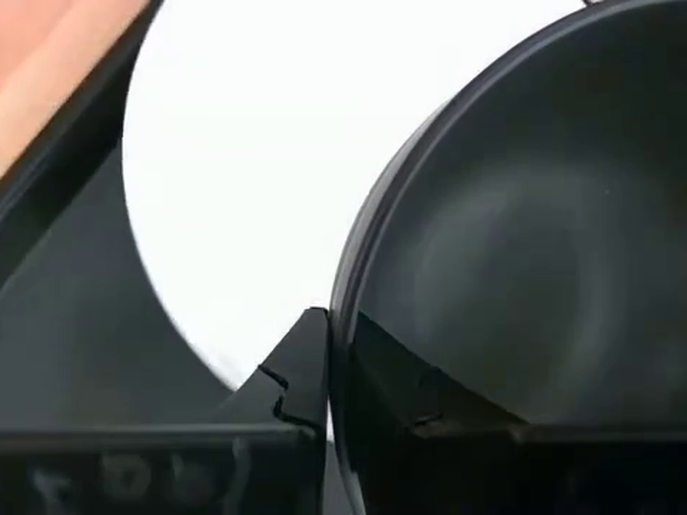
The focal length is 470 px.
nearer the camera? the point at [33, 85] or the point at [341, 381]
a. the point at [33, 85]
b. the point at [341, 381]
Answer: b
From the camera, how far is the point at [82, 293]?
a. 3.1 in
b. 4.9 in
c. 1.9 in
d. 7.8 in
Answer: d
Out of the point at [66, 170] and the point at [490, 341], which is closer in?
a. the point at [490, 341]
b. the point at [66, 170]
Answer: a
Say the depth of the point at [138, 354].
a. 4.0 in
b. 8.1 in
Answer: b
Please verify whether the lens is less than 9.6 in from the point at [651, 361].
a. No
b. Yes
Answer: b
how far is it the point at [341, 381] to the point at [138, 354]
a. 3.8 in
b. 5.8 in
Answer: b
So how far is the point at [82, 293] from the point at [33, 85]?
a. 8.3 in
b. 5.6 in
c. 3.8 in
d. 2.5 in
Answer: c
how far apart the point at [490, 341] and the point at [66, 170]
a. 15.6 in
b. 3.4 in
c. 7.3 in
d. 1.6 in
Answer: c
